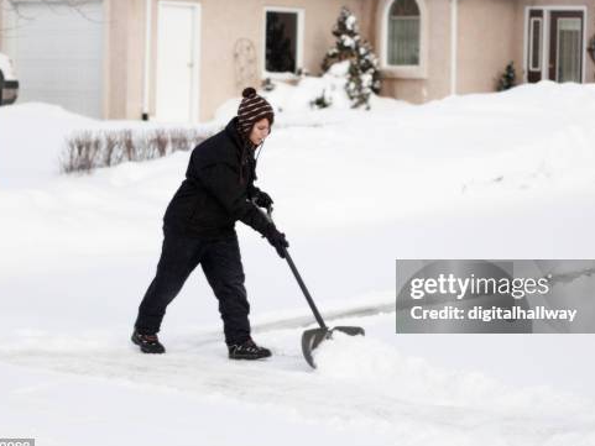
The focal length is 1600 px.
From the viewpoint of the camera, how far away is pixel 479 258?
13.7m

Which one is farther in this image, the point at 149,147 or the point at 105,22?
the point at 105,22

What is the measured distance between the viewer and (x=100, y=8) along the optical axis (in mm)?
27624

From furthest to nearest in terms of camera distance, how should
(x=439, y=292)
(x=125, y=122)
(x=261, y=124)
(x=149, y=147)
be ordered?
1. (x=125, y=122)
2. (x=149, y=147)
3. (x=439, y=292)
4. (x=261, y=124)

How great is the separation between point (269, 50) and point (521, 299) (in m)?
17.7

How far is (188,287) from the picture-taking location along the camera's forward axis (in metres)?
12.7

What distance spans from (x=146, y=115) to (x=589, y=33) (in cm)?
816

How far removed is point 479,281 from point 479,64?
17.0 metres

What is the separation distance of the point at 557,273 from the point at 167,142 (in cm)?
880

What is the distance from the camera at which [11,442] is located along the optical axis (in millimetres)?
7373

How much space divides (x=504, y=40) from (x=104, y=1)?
7612 millimetres

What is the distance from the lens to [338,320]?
445 inches

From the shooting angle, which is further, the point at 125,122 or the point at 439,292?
the point at 125,122

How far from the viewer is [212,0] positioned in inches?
1096

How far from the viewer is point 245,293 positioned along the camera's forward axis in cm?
996

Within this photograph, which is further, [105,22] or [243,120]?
[105,22]

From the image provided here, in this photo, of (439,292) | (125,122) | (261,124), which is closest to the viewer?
(261,124)

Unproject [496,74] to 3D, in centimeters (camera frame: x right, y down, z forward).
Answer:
(373, -278, 2978)

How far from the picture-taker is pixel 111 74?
2722 centimetres

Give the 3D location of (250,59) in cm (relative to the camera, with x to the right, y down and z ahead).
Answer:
(-84, -292, 2856)

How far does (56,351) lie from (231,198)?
1.50 metres

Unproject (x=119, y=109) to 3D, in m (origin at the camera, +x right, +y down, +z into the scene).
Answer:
(-3.02, -1.93, 27.10)

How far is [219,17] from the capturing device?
91.8ft
